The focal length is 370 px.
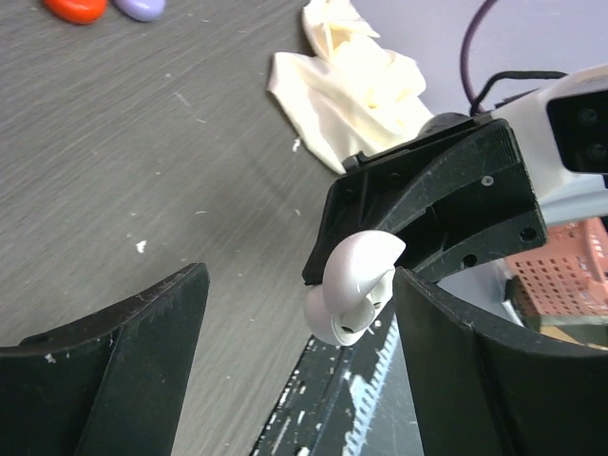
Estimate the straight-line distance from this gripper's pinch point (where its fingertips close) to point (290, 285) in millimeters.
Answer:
254

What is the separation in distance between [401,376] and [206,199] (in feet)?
1.121

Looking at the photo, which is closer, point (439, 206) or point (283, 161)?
point (439, 206)

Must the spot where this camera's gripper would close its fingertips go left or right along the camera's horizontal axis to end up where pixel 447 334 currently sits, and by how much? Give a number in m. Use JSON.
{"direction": "right", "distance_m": 0.038}

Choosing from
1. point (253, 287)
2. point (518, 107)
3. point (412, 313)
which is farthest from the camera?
point (253, 287)

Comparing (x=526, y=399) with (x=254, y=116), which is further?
(x=254, y=116)

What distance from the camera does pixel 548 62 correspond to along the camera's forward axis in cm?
57.2

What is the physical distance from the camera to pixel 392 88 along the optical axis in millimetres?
528

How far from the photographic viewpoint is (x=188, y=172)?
0.346 meters

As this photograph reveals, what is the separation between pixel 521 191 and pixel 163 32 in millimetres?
350

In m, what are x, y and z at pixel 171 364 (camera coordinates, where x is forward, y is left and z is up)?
(0.108, 0.039, -0.039)

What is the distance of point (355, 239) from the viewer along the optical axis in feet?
0.489

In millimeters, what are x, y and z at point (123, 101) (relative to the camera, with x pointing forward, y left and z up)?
(319, 156, 111)

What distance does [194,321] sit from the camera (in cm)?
13.0

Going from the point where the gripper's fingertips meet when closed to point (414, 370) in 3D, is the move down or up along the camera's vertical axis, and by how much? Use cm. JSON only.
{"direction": "down", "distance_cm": 2.8}

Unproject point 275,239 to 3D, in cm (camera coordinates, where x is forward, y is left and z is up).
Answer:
(40.1, 3.0, -1.1)

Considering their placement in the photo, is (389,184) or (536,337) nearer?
(536,337)

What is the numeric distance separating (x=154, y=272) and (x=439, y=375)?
10.24 inches

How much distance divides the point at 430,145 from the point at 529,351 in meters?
0.151

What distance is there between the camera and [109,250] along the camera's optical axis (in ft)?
0.932

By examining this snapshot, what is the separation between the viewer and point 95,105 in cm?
30.2

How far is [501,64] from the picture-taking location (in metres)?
0.602

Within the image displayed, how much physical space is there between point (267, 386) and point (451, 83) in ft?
1.923

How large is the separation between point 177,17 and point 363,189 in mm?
306

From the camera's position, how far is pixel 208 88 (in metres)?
0.385

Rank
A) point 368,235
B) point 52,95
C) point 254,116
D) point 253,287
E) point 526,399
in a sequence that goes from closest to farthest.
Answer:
point 526,399, point 368,235, point 52,95, point 253,287, point 254,116

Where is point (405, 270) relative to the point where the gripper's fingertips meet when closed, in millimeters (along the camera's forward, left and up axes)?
(-15, -39, 2)
